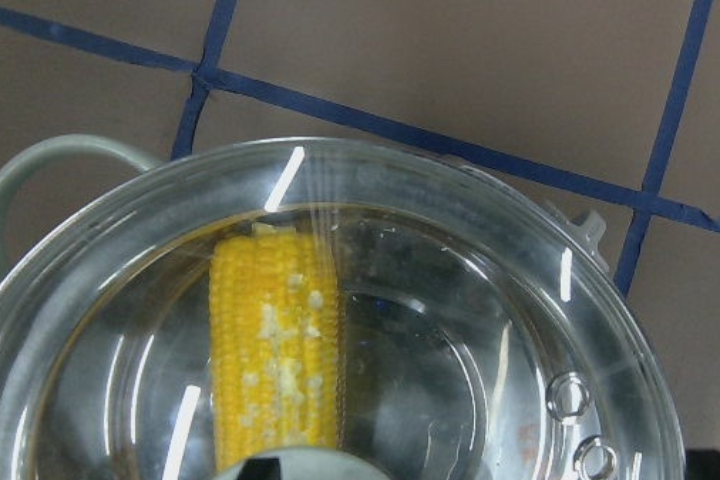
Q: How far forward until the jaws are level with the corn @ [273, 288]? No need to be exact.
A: ~7 cm
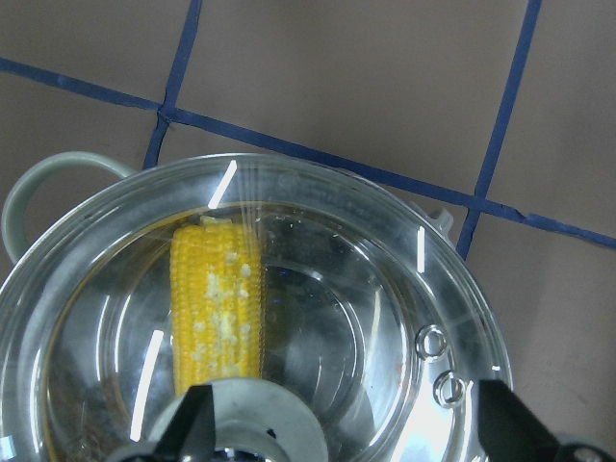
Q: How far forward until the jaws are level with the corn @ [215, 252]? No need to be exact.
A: ~6 cm
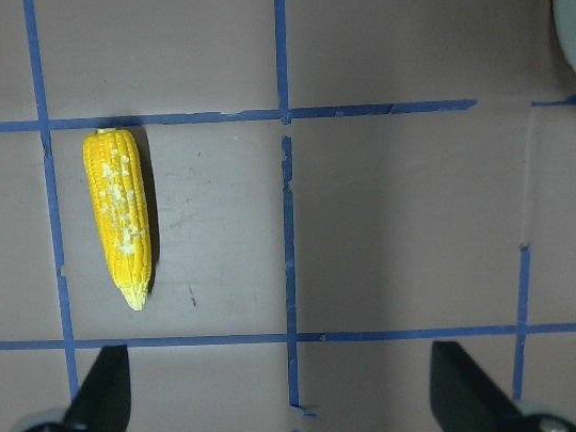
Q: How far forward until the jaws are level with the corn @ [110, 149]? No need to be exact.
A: ~29 cm
